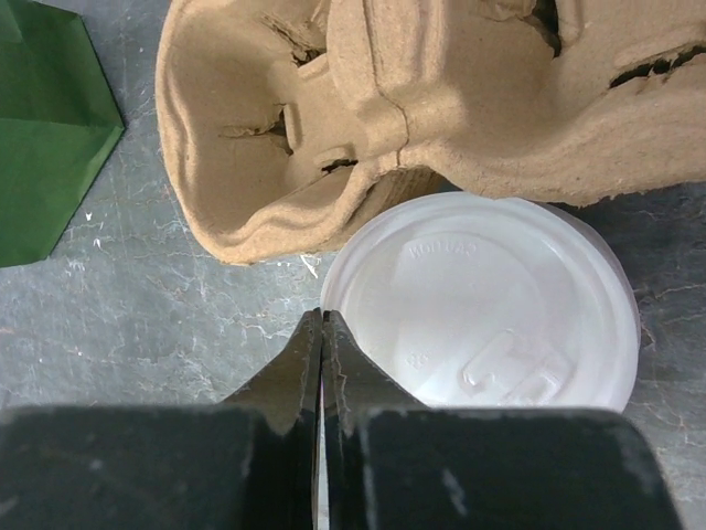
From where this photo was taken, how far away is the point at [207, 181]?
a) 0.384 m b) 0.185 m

b) 0.185 m

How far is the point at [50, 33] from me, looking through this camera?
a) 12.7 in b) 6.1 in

a) 12.7 in

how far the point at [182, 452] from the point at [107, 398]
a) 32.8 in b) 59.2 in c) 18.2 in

c) 18.2 in

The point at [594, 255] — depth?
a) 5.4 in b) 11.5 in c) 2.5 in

a) 5.4 in

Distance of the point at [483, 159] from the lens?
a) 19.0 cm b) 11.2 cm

b) 11.2 cm

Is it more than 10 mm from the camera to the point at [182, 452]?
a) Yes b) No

a) Yes

